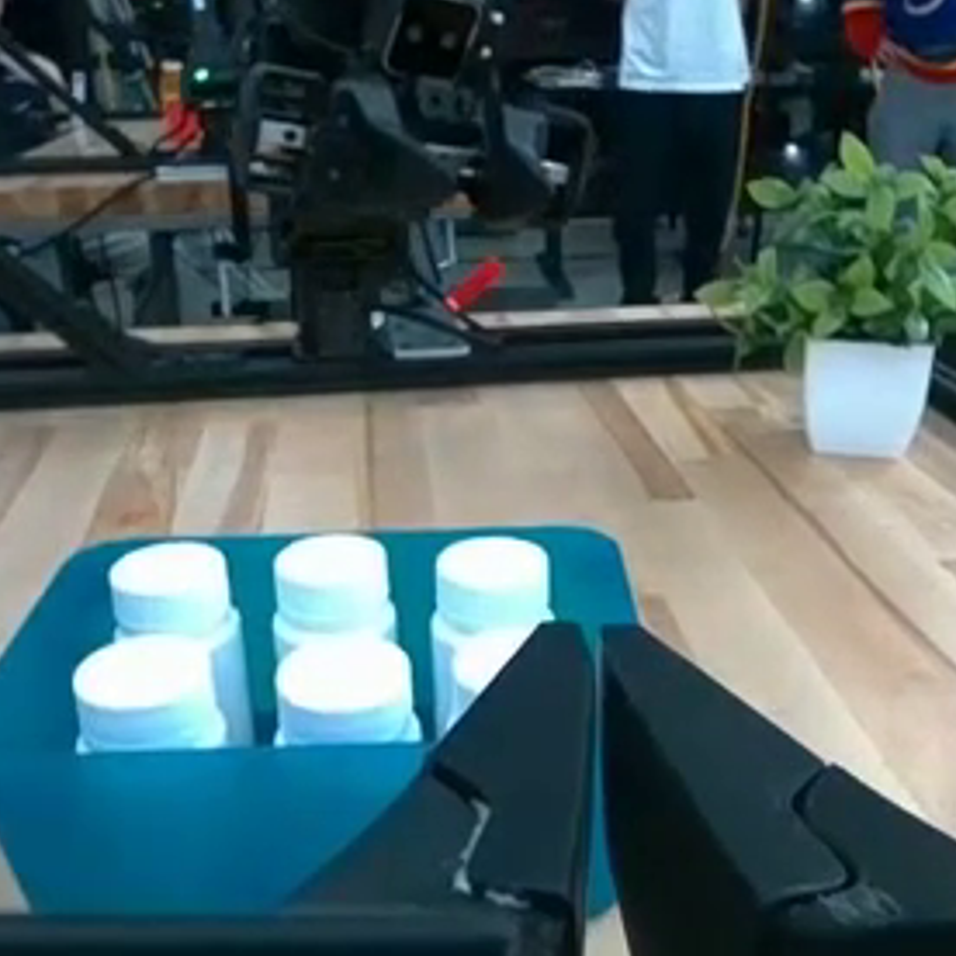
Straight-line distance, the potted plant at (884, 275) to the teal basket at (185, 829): 0.448 m.
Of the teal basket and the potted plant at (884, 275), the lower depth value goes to the teal basket.
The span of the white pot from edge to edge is 0.064 m.
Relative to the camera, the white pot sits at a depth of 0.602 m.
